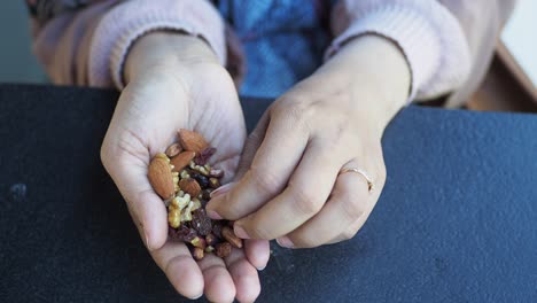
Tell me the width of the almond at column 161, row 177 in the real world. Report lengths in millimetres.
Around 13 mm.
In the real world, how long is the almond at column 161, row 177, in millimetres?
Around 24 mm.
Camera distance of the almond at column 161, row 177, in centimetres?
Around 43.7 cm.
